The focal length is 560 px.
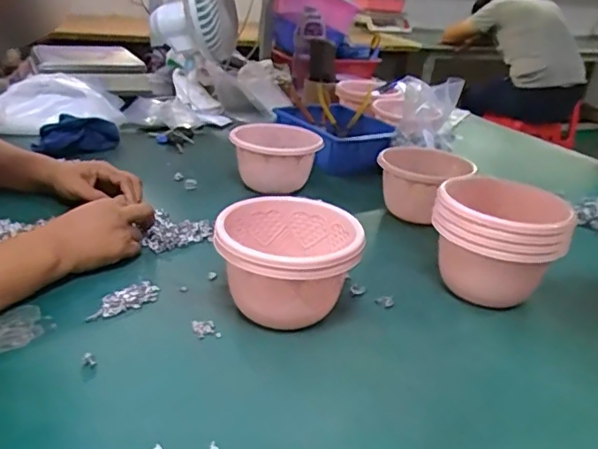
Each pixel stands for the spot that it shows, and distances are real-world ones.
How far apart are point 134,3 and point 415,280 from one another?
126.2cm

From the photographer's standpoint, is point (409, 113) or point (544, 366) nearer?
point (544, 366)

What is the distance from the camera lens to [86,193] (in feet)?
2.61

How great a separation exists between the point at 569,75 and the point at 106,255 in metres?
2.40

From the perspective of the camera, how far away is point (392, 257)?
76.0cm

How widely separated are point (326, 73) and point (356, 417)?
3.366 feet

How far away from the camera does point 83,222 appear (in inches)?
24.80

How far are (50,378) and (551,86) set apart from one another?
2.48 m

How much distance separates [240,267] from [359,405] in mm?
168

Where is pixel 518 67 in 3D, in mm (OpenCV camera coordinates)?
(984, -704, 2508)

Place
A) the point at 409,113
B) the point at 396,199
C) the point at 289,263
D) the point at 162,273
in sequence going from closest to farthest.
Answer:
the point at 289,263 < the point at 162,273 < the point at 396,199 < the point at 409,113

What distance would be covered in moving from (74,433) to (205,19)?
3.070 feet

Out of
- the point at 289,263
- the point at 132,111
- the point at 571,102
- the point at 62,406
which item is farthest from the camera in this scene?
the point at 571,102

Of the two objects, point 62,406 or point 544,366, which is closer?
point 62,406

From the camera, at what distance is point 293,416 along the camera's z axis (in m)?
0.47

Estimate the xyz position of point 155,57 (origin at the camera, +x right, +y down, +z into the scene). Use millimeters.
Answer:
(-373, -436, 1456)

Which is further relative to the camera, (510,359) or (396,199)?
(396,199)

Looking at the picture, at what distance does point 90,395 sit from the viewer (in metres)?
0.47

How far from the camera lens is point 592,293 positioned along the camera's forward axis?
2.310 feet

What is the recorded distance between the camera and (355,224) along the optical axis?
0.59 metres

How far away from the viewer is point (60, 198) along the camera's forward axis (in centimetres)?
80.0

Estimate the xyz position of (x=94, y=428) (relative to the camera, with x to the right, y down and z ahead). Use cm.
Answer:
(-16.0, 16.0, 43.8)

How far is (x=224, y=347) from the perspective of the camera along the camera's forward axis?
54.6 cm
